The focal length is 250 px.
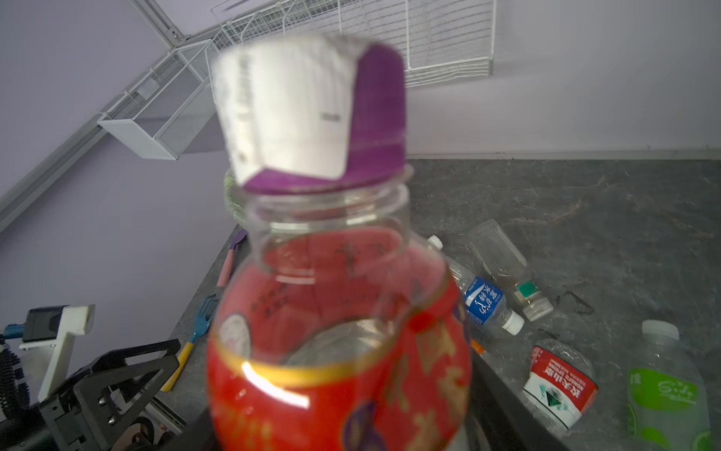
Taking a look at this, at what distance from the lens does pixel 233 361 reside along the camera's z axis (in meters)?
0.064

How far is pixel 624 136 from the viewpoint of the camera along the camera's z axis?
1.650ft

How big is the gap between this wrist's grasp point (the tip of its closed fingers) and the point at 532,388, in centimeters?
36.1

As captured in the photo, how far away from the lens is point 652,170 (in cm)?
47.4

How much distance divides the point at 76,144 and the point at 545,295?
0.943 metres

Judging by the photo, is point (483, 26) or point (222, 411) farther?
point (483, 26)

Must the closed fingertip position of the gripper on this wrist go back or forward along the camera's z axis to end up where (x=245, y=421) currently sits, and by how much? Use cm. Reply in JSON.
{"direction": "back", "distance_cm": 3.6}

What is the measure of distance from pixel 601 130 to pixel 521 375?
0.472m

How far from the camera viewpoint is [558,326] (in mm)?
402

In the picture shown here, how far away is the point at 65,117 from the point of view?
520mm

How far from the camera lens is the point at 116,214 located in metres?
0.590

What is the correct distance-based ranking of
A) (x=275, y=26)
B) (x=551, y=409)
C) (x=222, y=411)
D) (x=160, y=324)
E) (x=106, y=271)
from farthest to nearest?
(x=160, y=324), (x=106, y=271), (x=275, y=26), (x=551, y=409), (x=222, y=411)

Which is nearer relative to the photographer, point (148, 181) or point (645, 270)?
point (645, 270)

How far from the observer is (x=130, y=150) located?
60.4 cm

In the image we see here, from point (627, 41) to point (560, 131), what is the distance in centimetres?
16.9

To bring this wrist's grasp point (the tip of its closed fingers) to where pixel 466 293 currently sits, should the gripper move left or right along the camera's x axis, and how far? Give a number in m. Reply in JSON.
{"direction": "right", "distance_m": 0.168}

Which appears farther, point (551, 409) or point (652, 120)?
point (652, 120)

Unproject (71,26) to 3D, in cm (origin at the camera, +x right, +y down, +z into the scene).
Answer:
(-59.8, -36.2, 51.6)

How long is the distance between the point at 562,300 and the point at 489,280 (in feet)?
0.362

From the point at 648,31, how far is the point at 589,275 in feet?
1.170

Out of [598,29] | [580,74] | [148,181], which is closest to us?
[598,29]

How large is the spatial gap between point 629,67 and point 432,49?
32.2 cm

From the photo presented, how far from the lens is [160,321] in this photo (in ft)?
2.245

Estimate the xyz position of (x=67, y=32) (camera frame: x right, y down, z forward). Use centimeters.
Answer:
(-60.2, -34.8, 51.1)

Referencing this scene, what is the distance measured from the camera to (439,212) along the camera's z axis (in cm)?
58.4

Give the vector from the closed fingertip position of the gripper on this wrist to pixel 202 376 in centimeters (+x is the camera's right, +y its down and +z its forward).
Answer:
(-37.2, 29.1, 48.6)

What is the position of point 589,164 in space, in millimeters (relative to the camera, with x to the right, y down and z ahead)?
(464, -102, 521)
